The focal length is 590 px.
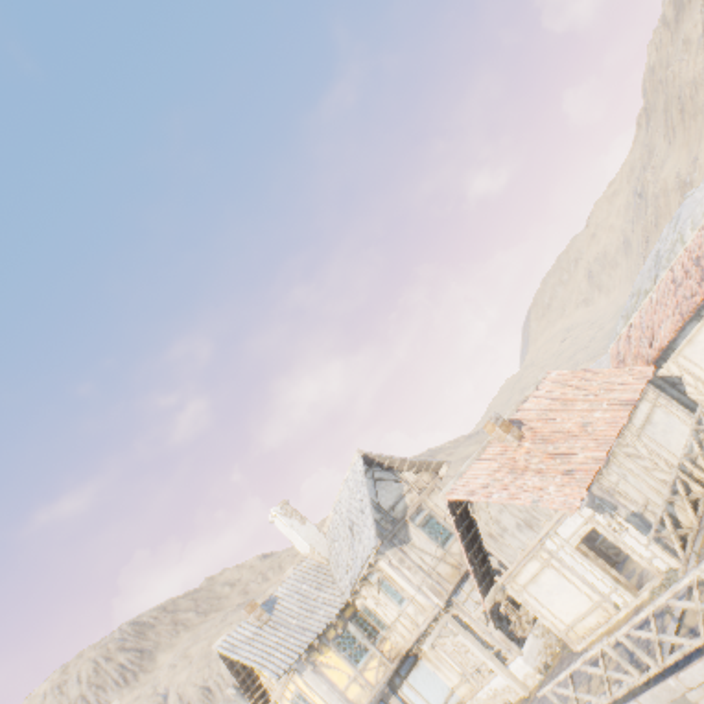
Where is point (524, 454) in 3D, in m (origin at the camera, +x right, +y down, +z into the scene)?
(5.40, 3.11, 17.95)

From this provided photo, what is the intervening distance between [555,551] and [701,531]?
4115mm

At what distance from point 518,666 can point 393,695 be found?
576 cm

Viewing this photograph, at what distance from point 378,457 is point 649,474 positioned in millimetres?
10948

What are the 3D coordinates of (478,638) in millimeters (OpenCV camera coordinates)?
(4728, 10260, 21885)

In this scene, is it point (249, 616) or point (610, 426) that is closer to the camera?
point (610, 426)

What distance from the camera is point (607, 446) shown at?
16.5 m

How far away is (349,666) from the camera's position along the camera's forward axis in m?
23.9

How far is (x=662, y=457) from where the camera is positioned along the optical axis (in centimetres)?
1673

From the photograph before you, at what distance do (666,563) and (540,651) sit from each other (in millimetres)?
8024

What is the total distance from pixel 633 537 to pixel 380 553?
9986mm

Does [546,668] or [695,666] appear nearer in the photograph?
[695,666]

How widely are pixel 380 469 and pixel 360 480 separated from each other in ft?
4.61

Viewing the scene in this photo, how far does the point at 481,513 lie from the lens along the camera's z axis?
1835cm

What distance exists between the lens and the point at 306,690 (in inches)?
943

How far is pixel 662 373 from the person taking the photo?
21916 millimetres

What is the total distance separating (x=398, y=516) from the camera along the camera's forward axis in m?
23.5

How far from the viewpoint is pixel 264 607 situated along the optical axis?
26593mm

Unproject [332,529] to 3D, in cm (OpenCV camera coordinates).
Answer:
(-61, 772, 2728)

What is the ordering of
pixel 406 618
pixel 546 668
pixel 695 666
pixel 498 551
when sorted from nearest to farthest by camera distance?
pixel 695 666
pixel 498 551
pixel 546 668
pixel 406 618

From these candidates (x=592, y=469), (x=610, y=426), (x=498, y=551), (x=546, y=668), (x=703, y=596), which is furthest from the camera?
(x=546, y=668)

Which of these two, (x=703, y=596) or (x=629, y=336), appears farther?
(x=629, y=336)

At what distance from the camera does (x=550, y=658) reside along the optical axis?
20.7 metres
